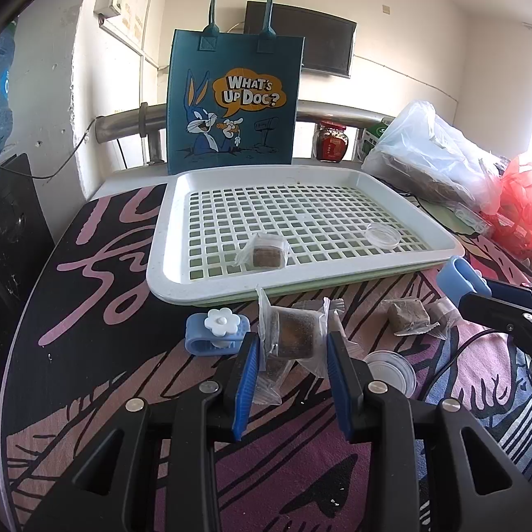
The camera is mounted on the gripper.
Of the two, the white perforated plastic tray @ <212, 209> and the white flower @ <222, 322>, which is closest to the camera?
The white flower

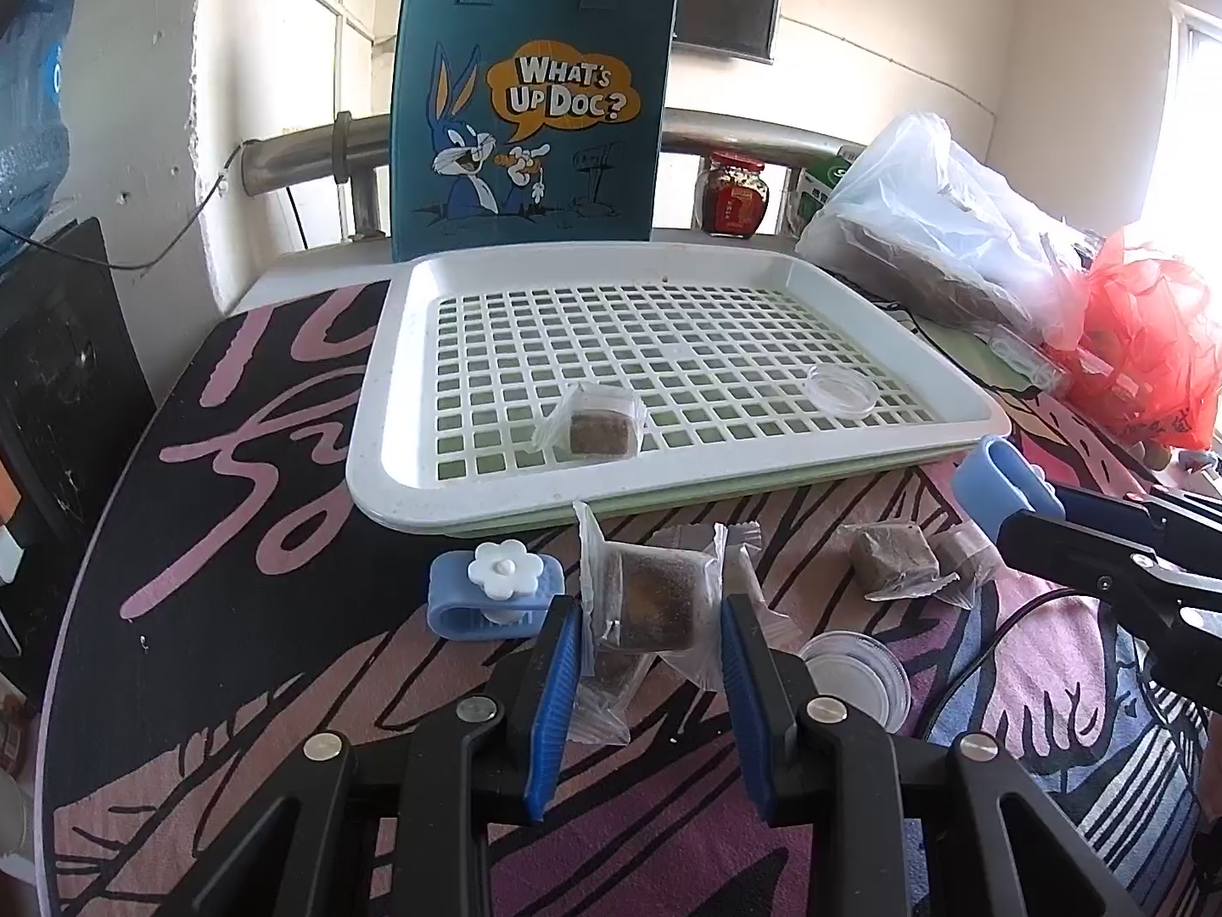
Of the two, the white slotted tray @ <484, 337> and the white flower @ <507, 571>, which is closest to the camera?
The white flower

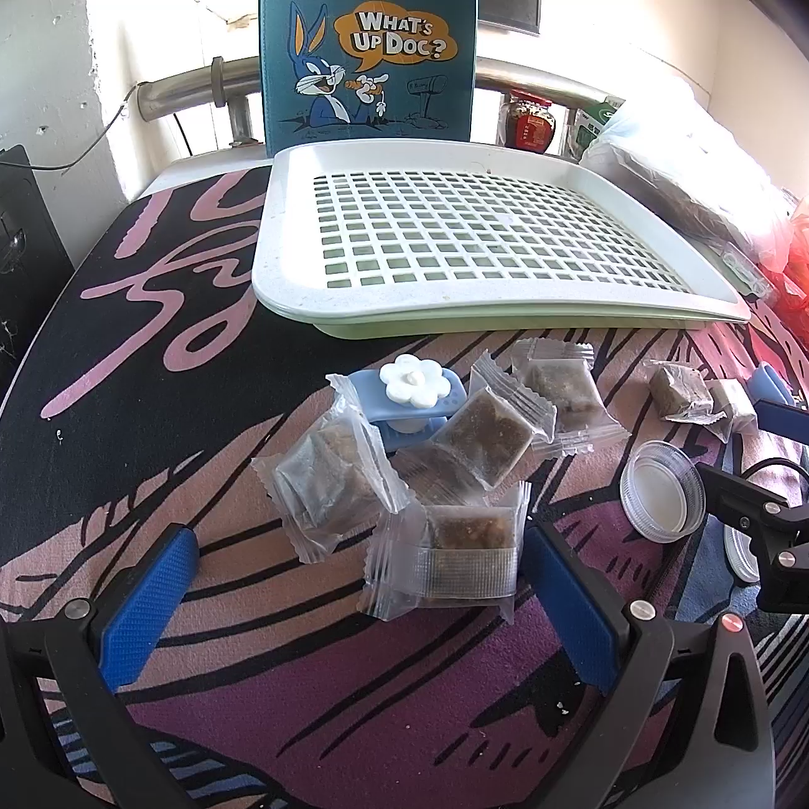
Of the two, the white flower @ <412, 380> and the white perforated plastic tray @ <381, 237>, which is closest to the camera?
The white flower

